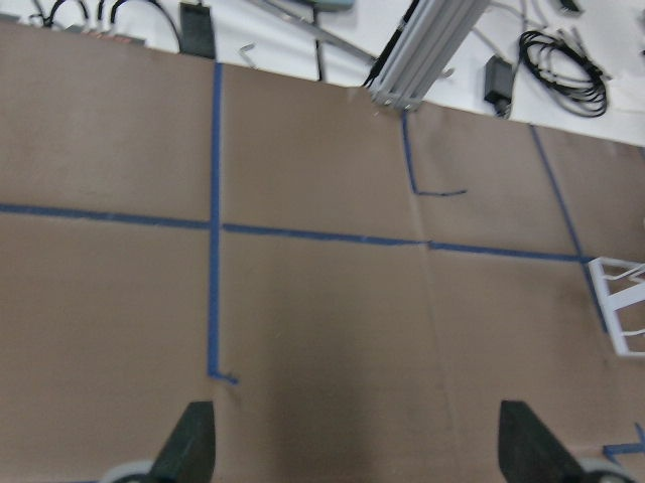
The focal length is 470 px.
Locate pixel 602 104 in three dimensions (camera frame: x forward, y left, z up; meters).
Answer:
(0.972, -0.578, 0.291)

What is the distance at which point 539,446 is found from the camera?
0.119 metres

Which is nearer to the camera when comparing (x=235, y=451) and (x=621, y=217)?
(x=235, y=451)

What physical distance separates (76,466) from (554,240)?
60.2cm

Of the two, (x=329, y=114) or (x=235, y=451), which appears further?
(x=329, y=114)

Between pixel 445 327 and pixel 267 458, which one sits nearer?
pixel 267 458

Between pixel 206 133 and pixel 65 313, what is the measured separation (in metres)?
0.240

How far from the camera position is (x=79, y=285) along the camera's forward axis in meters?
0.414

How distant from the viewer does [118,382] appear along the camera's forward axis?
391mm

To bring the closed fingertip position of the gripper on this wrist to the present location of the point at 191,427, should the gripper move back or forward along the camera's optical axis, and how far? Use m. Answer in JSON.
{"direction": "back", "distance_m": 0.033}

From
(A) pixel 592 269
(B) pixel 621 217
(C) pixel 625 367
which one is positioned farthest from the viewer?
(B) pixel 621 217

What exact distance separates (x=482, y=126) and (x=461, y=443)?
446 millimetres

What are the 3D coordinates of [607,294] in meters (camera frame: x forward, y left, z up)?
(0.613, -0.371, -0.067)

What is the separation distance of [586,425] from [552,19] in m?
0.937

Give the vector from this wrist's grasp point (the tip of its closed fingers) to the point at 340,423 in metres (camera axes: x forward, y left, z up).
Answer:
(0.277, -0.002, -0.111)

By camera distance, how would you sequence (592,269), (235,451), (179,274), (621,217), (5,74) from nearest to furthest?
(235,451) → (179,274) → (5,74) → (592,269) → (621,217)

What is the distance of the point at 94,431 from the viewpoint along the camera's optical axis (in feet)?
1.218

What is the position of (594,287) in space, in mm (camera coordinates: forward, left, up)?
(622, -359, -59)

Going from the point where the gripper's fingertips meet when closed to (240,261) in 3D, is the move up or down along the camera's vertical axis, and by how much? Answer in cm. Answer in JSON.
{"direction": "up", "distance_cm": 4.0}

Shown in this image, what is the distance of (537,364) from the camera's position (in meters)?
0.538

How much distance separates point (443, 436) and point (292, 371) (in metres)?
0.166

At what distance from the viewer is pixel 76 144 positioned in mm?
469

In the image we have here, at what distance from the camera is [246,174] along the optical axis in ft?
1.705

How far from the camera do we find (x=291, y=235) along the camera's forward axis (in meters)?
0.505

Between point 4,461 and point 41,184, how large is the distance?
0.240 meters

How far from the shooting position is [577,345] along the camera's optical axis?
22.43 inches

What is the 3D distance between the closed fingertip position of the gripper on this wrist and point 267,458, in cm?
28.2
